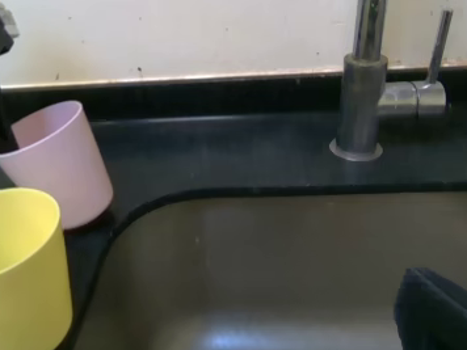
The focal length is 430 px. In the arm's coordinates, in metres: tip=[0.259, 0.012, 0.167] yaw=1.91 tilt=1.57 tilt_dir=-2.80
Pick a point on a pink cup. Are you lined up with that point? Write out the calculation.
Pink cup: pixel (54, 165)
Going straight down, the gripper lands: below the picture
Error right in the picture: about -0.107 m
Error up in the picture: about 0.180 m
Picture right, in the arm's axes = (cos(yaw), sin(yaw)) = (cos(1.91), sin(1.91)) = (-0.333, 0.943)
Picture up, in the arm's axes = (-sin(yaw), cos(yaw)) = (-0.943, -0.333)
Move = error right * picture right + error up * picture up = -0.107 * (-0.333, 0.943) + 0.180 * (-0.943, -0.333) = (-0.134, -0.161) m
New position = tip + move = (0.259, 0.012) + (-0.134, -0.161) = (0.125, -0.149) m
Distance to move = sqrt((-0.134)^2 + (-0.161)^2) = 0.209 m
Lined up (within 0.02 m)? 0.209 >= 0.02, so no
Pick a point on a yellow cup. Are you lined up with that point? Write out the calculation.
Yellow cup: pixel (1, 223)
Going straight down, the gripper lands: below the picture
Error right in the picture: about -0.131 m
Error up in the picture: about 0.136 m
Picture right, in the arm's axes = (cos(yaw), sin(yaw)) = (cos(1.91), sin(1.91)) = (-0.333, 0.943)
Picture up, in the arm's axes = (-sin(yaw), cos(yaw)) = (-0.943, -0.333)
Move = error right * picture right + error up * picture up = -0.131 * (-0.333, 0.943) + 0.136 * (-0.943, -0.333) = (-0.085, -0.169) m
New position = tip + move = (0.259, 0.012) + (-0.085, -0.169) = (0.174, -0.157) m
Distance to move = sqrt((-0.085)^2 + (-0.169)^2) = 0.189 m
Lined up (within 0.02 m)? 0.189 >= 0.02, so no
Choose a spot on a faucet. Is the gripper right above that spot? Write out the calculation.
Faucet: pixel (375, 98)
Going straight down, the gripper lands: below the picture
Error right in the picture: about 0.150 m
Error up in the picture: about 0.284 m
Picture right, in the arm's axes = (cos(yaw), sin(yaw)) = (cos(1.91), sin(1.91)) = (-0.333, 0.943)
Picture up, in the arm's axes = (-sin(yaw), cos(yaw)) = (-0.943, -0.333)
Move = error right * picture right + error up * picture up = 0.150 * (-0.333, 0.943) + 0.284 * (-0.943, -0.333) = (-0.318, 0.047) m
New position = tip + move = (0.259, 0.012) + (-0.318, 0.047) = (-0.059, 0.059) m
Distance to move = sqrt((-0.318)^2 + 0.047^2) = 0.321 m
Lined up (within 0.02 m)? 0.321 >= 0.02, so no
